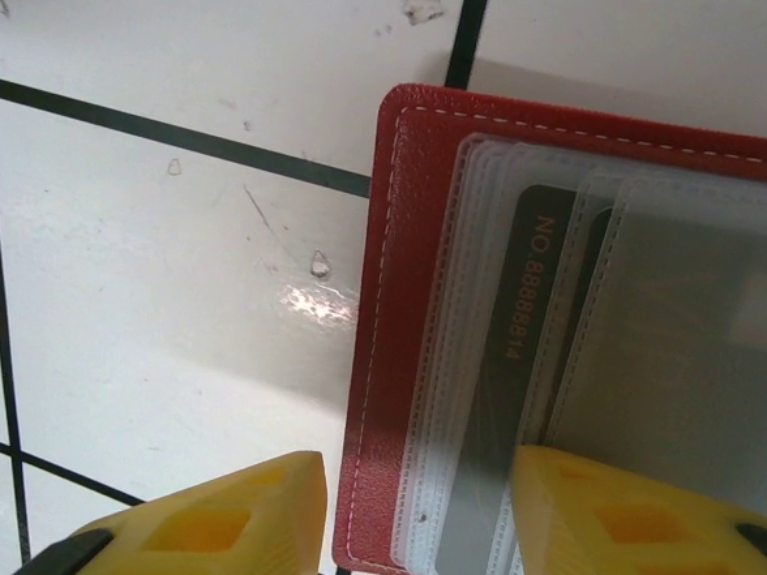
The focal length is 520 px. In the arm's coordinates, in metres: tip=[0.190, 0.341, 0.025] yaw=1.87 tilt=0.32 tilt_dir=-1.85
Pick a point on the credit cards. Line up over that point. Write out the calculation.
Credit cards: at (506, 360)
Spot straight below the gripper: (424, 464)
Gap right in the image ≈ 0.015 m
Gap up in the image ≈ 0.024 m
Image right, in the arm's axes = (cos(yaw), sin(yaw)) = (cos(1.87), sin(1.87)) = (-0.295, 0.956)
Image up, in the arm's axes = (-sin(yaw), cos(yaw)) = (-0.956, -0.295)
Move = gap right · image right + gap up · image up = 0.015 · (-0.295, 0.956) + 0.024 · (-0.956, -0.295) = (-0.027, 0.007) m
New position = tip + move = (0.190, 0.341) + (-0.027, 0.007) = (0.163, 0.348) m
Distance to move = √((-0.027)² + 0.007²) = 0.028 m
Lined up before the move (within 0.02 m)? 0.028 ≥ 0.02, so no
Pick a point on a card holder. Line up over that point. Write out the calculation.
Card holder: at (384, 360)
Spot straight below the gripper: (424, 464)
Gap right in the image ≈ -0.007 m
Gap up in the image ≈ 0.021 m
Image right, in the arm's axes = (cos(yaw), sin(yaw)) = (cos(1.87), sin(1.87)) = (-0.295, 0.956)
Image up, in the arm's axes = (-sin(yaw), cos(yaw)) = (-0.956, -0.295)
Move = gap right · image right + gap up · image up = -0.007 · (-0.295, 0.956) + 0.021 · (-0.956, -0.295) = (-0.018, -0.013) m
New position = tip + move = (0.190, 0.341) + (-0.018, -0.013) = (0.172, 0.328) m
Distance to move = √((-0.018)² + (-0.013)²) = 0.022 m
Lined up before the move (within 0.02 m)? 0.022 ≥ 0.02, so no
